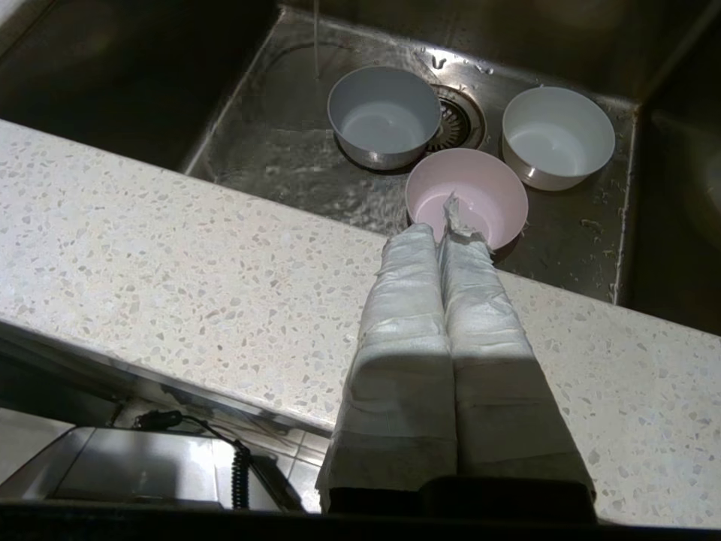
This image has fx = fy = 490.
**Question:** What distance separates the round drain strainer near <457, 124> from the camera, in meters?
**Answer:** Its depth is about 0.565 m.

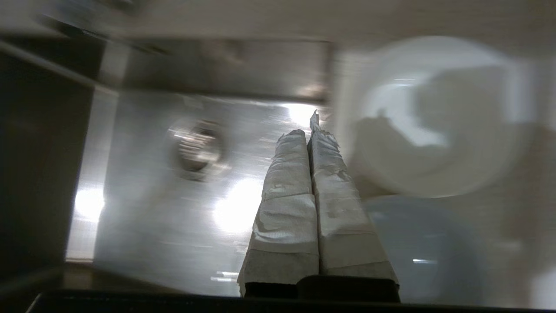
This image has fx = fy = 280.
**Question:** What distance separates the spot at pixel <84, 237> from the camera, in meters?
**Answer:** Its depth is about 0.572 m.

